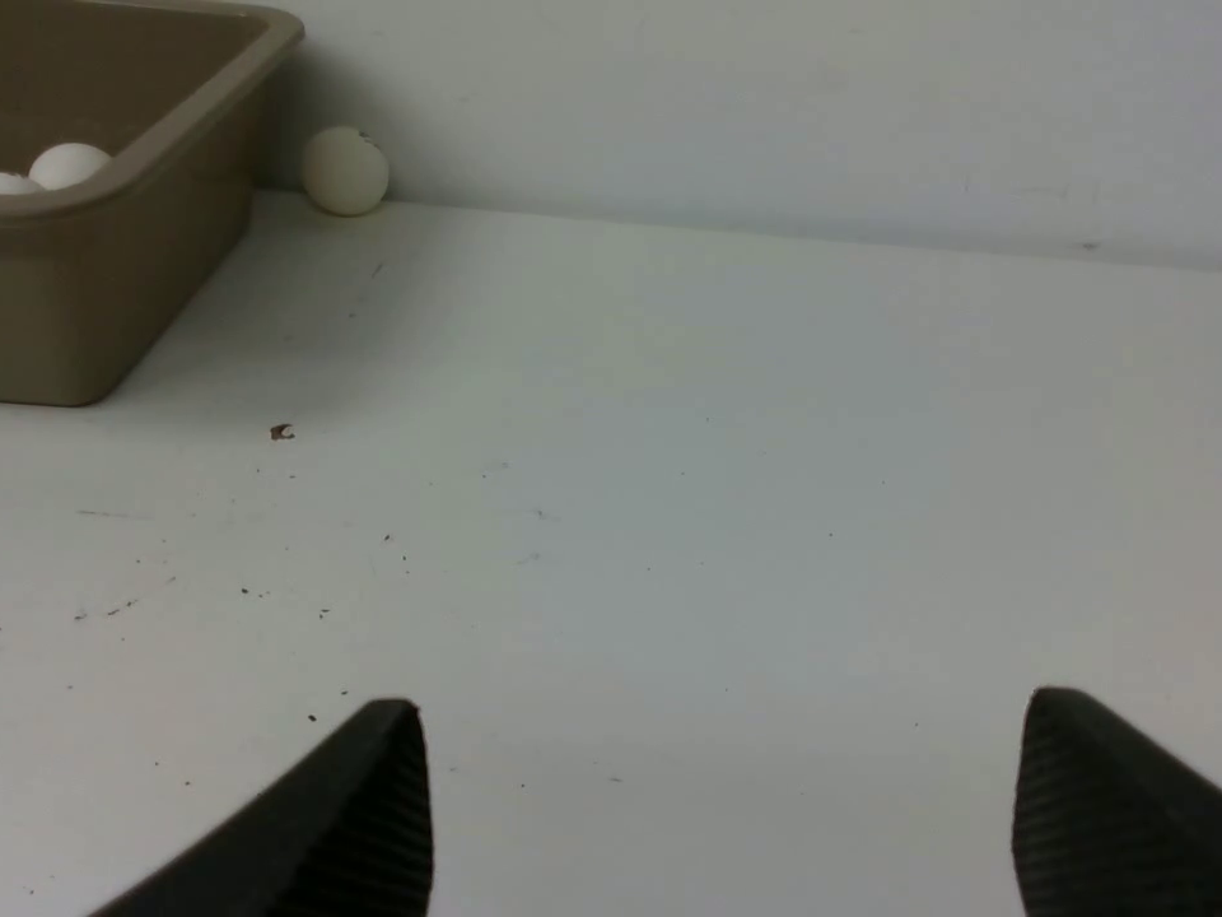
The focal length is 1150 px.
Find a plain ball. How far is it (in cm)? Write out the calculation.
Pixel: (344, 163)
Opposite edges: (345, 126), (345, 215)
Size in pixels = 215 − 126 = 89 px
Actual size ≈ 4.1 cm
Distance from the camera = focal length × actual size / size in pixels = 1150 × 4.1 / 89 = 53.0 cm
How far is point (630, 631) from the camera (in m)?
0.343
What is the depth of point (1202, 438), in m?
0.452
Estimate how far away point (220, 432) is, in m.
0.413
